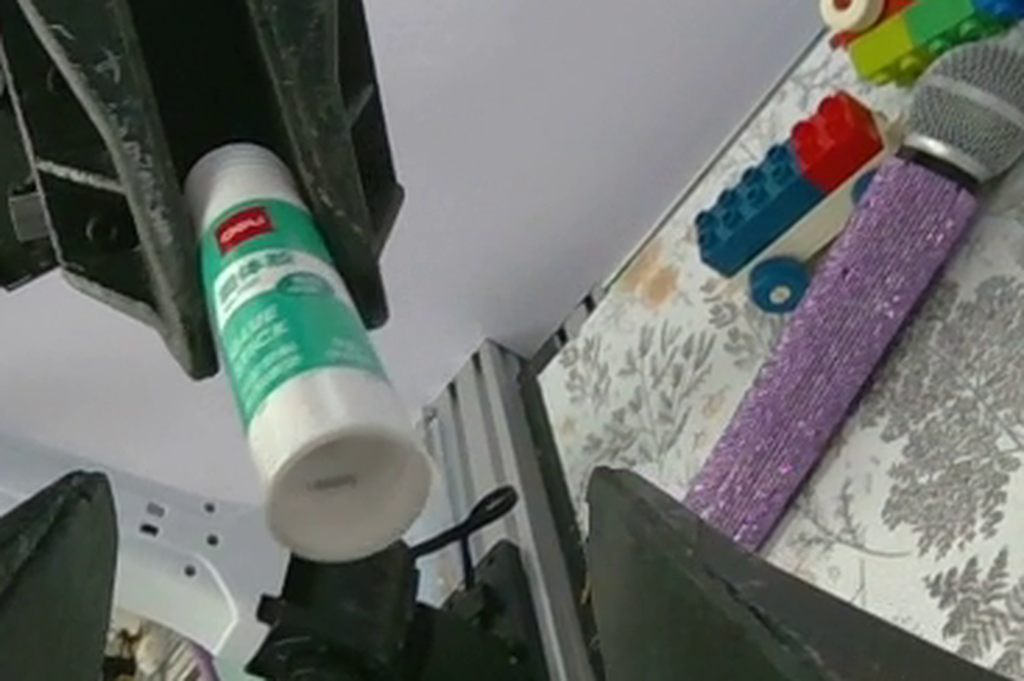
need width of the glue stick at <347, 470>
18 millimetres.

